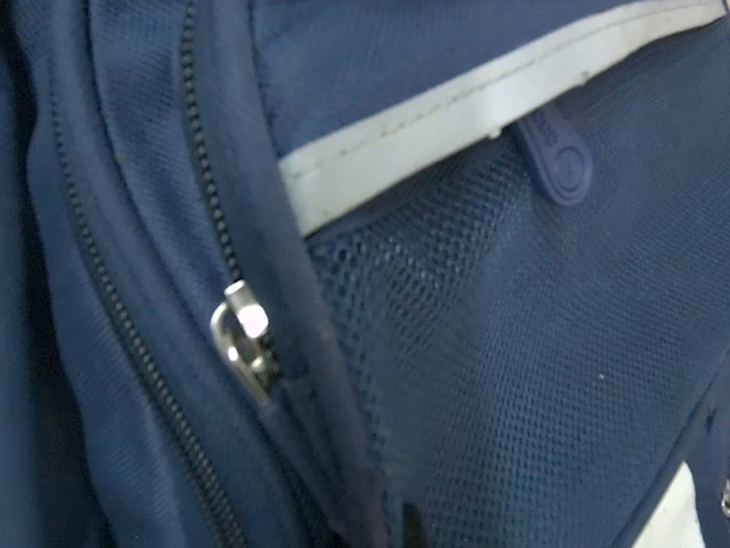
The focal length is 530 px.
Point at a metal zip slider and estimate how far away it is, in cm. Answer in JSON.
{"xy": [242, 323], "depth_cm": 7.4}
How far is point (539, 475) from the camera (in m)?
0.11
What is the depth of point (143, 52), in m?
0.08
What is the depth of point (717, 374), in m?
0.17
